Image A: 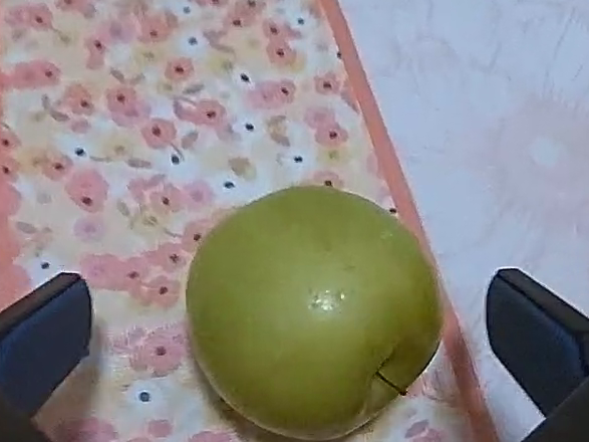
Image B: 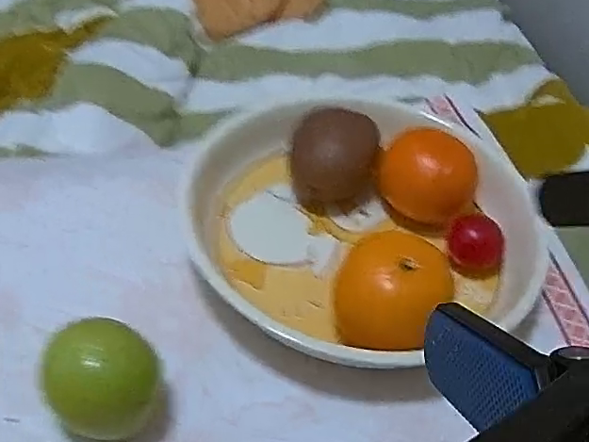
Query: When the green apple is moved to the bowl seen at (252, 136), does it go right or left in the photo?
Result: right
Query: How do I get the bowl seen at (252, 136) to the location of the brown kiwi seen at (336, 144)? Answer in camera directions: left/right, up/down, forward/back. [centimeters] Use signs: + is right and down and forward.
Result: [4, 1, -3]
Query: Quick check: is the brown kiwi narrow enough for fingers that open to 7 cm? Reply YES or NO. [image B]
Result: YES
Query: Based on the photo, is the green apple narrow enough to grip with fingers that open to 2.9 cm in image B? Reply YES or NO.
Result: NO
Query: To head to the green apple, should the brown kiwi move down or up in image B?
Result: down
